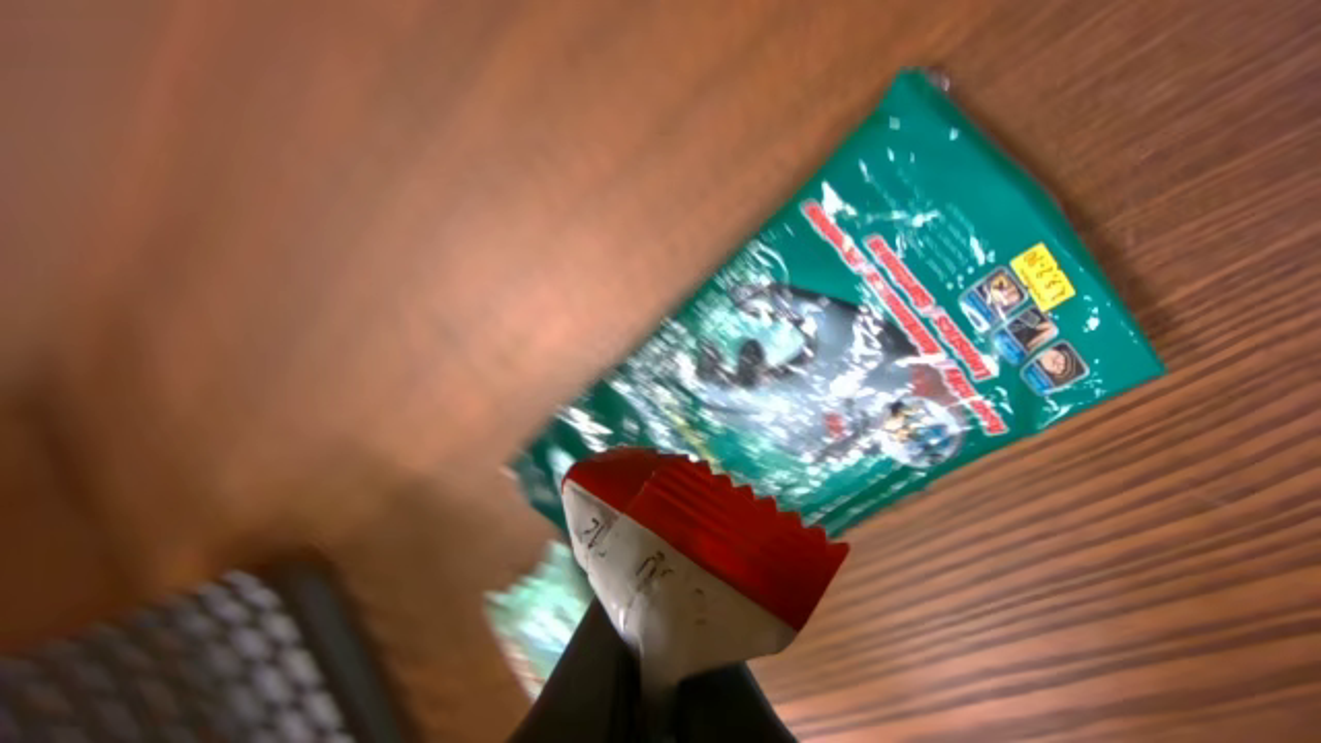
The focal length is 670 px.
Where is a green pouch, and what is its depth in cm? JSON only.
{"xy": [911, 327], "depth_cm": 26.2}
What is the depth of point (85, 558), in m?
0.748
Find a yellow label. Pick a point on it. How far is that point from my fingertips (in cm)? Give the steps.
Where the fingertips would meet: pixel (652, 616), depth ≈ 9.5 cm
Yellow label: pixel (1039, 271), depth ≈ 23.5 cm
Ahead = object depth - fingertip depth = 23.5 - 9.5 = 14.0 cm
Right of the fingertips ≈ 13.6 cm
Down from the fingertips ≈ -7.0 cm
Distance = √(ahead² + right² + down²) = √(14.0² + 13.6² + (-7.0)²) = 20.7 cm
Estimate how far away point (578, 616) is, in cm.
38.0
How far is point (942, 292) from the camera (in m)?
0.253
